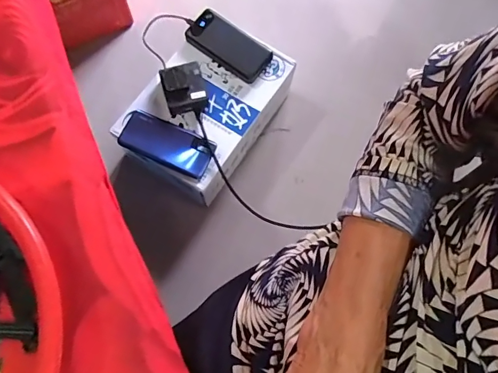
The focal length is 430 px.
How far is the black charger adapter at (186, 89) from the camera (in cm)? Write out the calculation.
Edges: (186, 63), (199, 114)
Physical size: about 9.4 cm
Apparent size = sqrt((199 - 186)^2 + (114 - 63)^2) = 53 px
Distance = focal length * physical size / apparent size = 430 * 9.4 / 53 = 76.3 cm
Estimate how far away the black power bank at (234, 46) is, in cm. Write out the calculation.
Edges: (193, 22), (263, 69)
Physical size: about 15.6 cm
Apparent size = sqrt((263 - 193)^2 + (69 - 22)^2) = 84 px
Distance = focal length * physical size / apparent size = 430 * 15.6 / 84 = 79.9 cm
